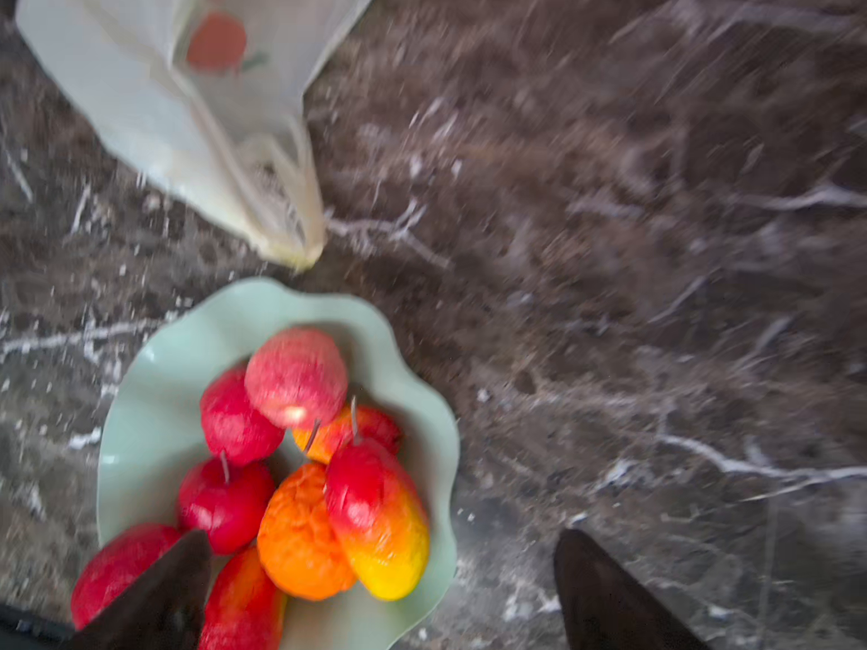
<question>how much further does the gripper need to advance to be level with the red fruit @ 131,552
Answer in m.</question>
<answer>0.071 metres</answer>
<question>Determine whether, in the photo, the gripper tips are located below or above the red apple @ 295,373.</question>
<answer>below</answer>
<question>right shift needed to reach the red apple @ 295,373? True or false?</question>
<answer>false</answer>
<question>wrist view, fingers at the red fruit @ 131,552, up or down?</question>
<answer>down</answer>
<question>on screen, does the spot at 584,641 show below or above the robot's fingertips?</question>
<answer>below</answer>
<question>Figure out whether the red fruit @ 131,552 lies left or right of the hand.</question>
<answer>left</answer>
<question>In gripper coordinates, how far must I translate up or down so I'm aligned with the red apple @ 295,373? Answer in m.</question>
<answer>0.023 metres down</answer>
